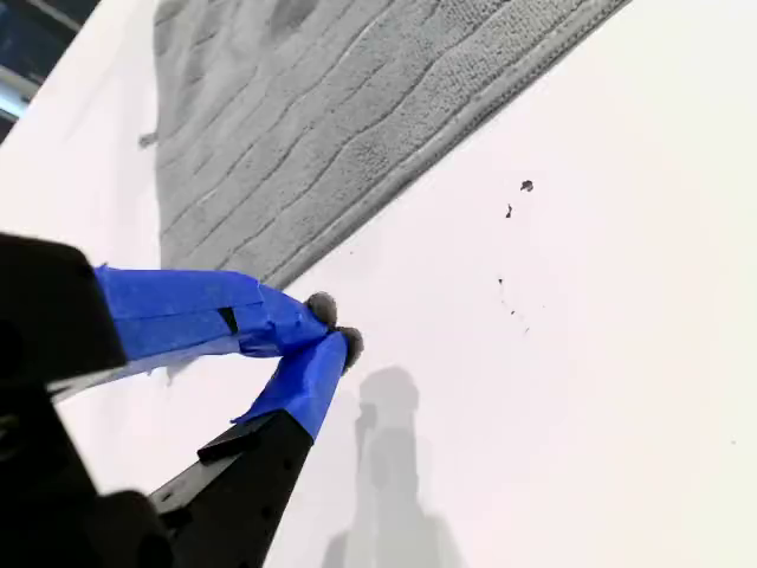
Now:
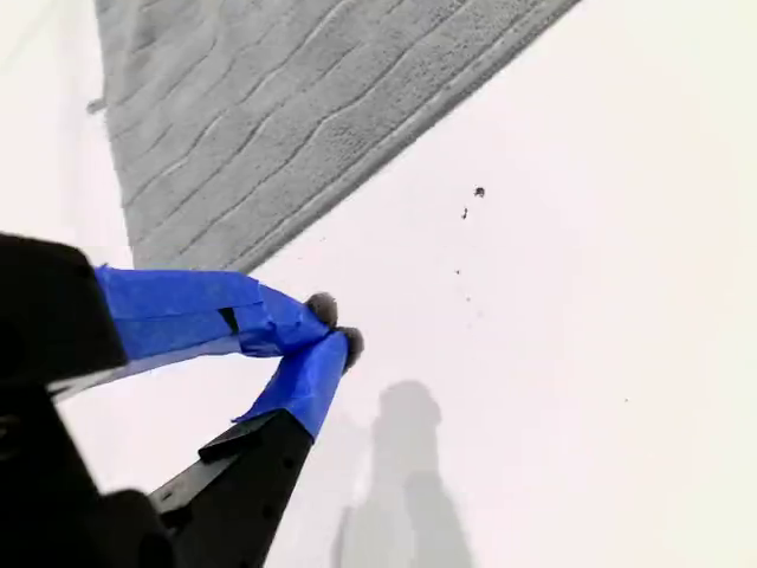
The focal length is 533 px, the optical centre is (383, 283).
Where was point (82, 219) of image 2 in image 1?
[124, 249]
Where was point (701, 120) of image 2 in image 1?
out of view
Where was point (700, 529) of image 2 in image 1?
out of view
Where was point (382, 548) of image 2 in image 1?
out of view
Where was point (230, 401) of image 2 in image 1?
hidden
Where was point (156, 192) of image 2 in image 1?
[189, 221]
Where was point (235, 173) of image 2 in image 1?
[261, 199]
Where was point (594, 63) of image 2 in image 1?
[648, 57]
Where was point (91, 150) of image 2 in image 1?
[140, 182]
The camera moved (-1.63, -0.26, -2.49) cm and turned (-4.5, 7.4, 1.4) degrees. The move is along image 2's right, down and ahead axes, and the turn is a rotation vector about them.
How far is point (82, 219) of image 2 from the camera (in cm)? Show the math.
Match in image 1: (124, 249)
Lens distortion: small
Without the rotation = (124, 249) rotated by (4.5, -7.4, -1.4) degrees = (29, 210)
Parallax in x = 29 - 82 = -53 px
Pixels from centre = 29 - 383 = -354 px
Depth = (focal length × move right - pixels from centre × move ahead) / parallax = (533 × (-1.63) - (-354) × (-2.49)) / (-53) = (-868.79 - 881.46) / (-53) = -1750.25 / (-53) = 33.0 cm
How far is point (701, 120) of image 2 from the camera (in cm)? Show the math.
Match in image 1: out of view, so can't triangulate
Estimated depth ≈ 14.2 cm
